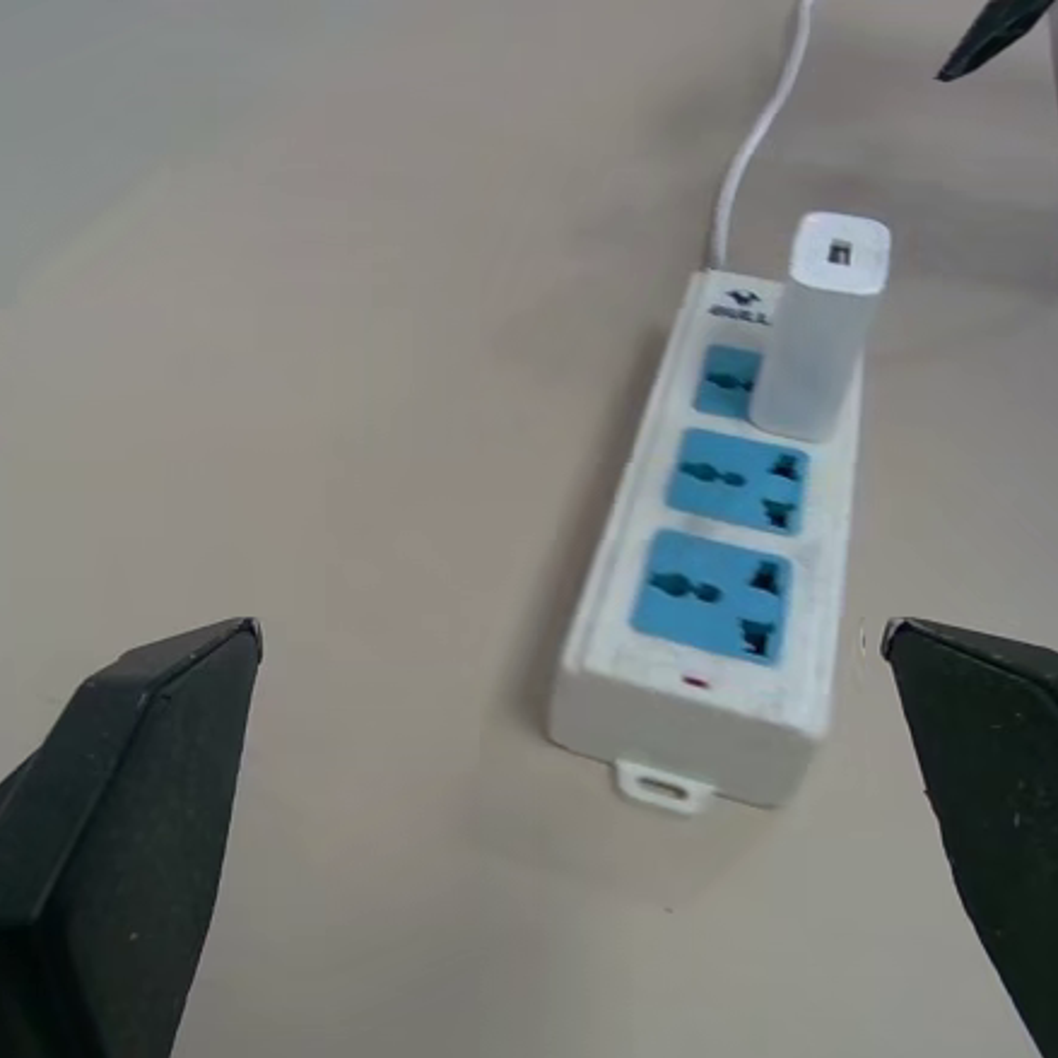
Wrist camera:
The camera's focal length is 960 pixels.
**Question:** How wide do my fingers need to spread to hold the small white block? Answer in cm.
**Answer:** I'd say 2.2 cm.

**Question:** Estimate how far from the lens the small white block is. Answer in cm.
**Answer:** Looks like 22.4 cm.

